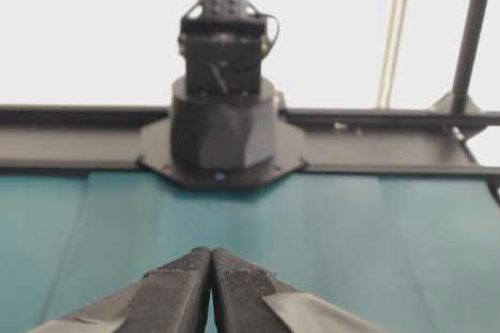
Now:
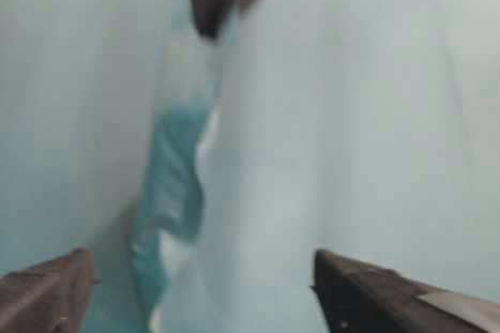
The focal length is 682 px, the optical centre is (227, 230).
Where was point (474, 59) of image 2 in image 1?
[437, 281]
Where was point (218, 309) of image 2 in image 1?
out of view
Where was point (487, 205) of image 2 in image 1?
out of view
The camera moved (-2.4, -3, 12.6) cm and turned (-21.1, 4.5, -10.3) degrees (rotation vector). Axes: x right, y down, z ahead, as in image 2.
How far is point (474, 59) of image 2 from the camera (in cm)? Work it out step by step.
In image 1: (437, 281)
Lens distortion: small
Corrected for the turn = (437, 281) rotated by (21.1, -4.5, 10.3) degrees = (395, 60)
Parallax in x = 395 - 474 = -79 px
Pixels from centre = 395 - 227 = 168 px
Depth = (focal length * move right - pixels from centre * move ahead) / parallax = (682 * (-2.4) - 168 * 12.6) / (-79) = (-1636.8 - 2116.8) / (-79) = -3753.6 / (-79) = 47.5 cm
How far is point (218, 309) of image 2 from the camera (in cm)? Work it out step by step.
In image 1: out of view, so can't triangulate
Depth by eye ≈ 30.7 cm
